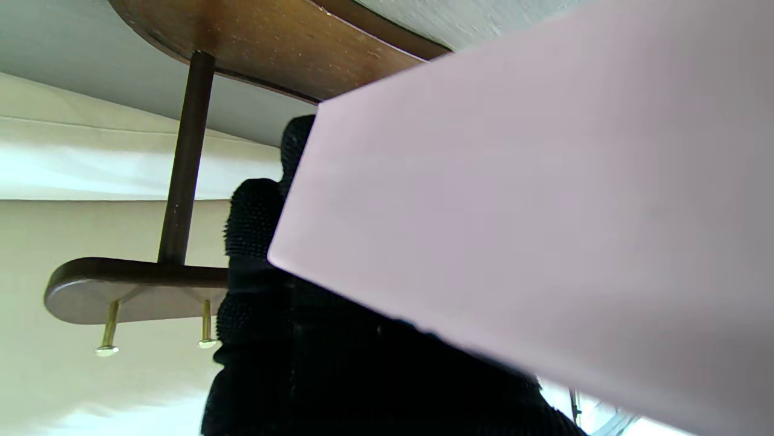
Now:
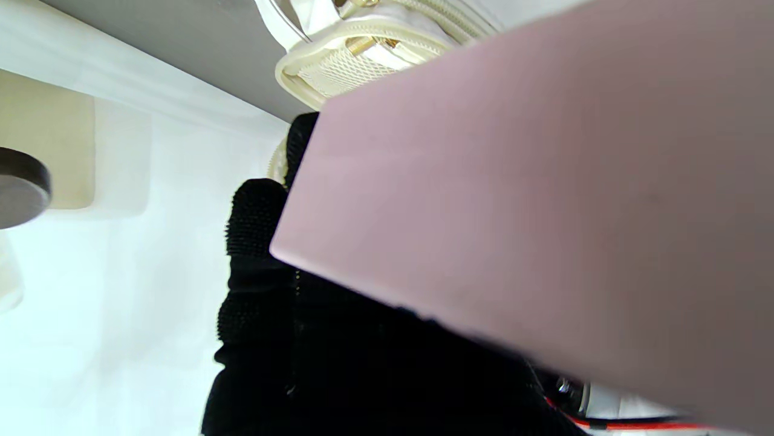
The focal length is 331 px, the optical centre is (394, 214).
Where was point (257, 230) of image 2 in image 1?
on the gripper
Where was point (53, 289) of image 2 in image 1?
hidden
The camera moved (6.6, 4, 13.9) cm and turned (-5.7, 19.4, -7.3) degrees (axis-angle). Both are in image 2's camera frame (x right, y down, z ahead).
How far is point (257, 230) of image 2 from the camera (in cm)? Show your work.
Same point in image 1: it moves with the camera, so can't triangulate
Depth: about 9.3 cm
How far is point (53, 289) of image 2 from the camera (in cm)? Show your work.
Same point in image 1: hidden, so can't triangulate
Depth: about 29.6 cm
